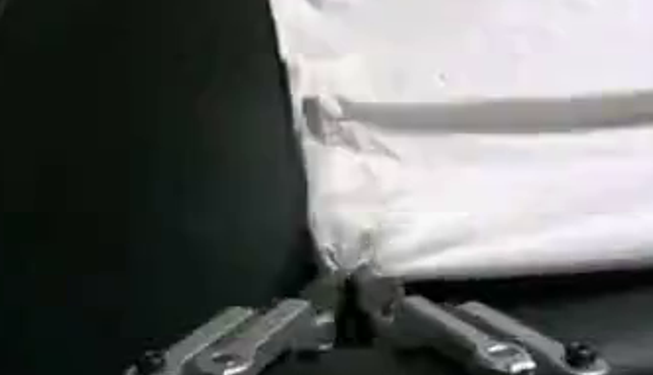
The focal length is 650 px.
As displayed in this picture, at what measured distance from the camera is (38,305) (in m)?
0.272

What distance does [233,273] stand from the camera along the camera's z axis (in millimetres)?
276

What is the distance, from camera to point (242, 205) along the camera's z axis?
30.7cm

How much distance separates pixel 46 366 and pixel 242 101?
0.182m

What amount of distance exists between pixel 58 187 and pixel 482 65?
0.231 metres

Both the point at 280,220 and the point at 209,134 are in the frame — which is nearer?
the point at 280,220

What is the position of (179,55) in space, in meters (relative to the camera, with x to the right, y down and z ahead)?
(-0.097, -0.087, 0.422)

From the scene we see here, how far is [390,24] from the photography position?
0.395 metres

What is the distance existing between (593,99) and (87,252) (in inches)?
9.68

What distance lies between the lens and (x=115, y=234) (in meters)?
0.300

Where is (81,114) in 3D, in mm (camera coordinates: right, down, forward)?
(-145, -43, 378)

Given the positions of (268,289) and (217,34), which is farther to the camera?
(217,34)

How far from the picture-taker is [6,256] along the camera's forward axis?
29.5 centimetres

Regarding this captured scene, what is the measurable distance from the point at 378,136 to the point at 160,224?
0.110 meters

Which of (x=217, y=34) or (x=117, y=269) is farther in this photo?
(x=217, y=34)

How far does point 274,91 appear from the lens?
37.9cm

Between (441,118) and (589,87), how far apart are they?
7.4 centimetres

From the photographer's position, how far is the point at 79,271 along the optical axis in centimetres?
28.5

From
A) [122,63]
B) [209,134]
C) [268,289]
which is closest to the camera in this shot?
[268,289]

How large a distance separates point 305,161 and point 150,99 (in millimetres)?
127

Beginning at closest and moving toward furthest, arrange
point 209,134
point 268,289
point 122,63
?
point 268,289 → point 209,134 → point 122,63

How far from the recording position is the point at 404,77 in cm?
34.3

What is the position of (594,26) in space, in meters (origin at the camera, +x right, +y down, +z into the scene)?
(0.155, -0.093, 0.370)
